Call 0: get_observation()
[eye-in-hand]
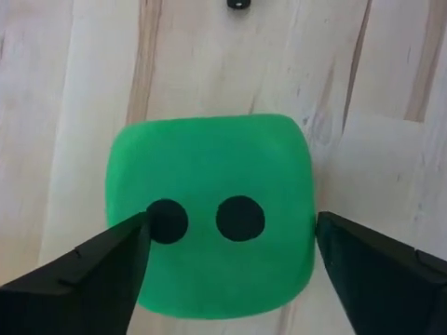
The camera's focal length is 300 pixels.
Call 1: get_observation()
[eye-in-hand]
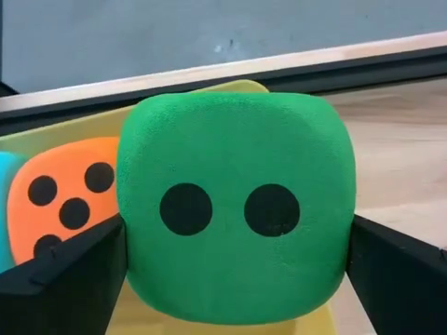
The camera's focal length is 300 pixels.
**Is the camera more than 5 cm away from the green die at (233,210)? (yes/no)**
Yes

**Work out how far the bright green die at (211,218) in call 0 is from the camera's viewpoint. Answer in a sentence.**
That's 10.8 cm.

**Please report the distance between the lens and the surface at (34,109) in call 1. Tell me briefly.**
Around 23.2 cm.

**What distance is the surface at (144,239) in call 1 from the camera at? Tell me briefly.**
9.5 cm or so.

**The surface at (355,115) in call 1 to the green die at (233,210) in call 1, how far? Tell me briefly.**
roughly 19.5 cm

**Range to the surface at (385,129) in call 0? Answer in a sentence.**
The surface at (385,129) in call 0 sits about 18.2 cm away.

